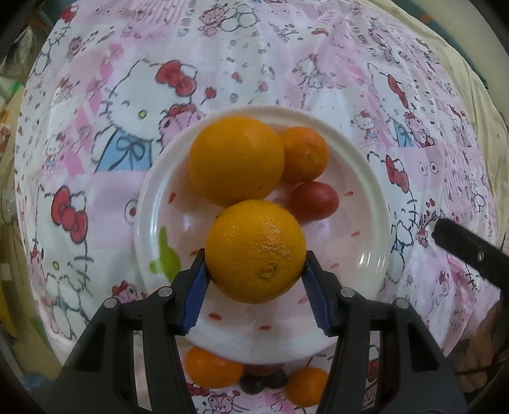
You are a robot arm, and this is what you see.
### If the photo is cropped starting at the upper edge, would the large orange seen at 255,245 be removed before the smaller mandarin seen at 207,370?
yes

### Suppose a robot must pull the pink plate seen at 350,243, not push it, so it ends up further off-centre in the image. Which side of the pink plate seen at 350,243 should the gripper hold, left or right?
right

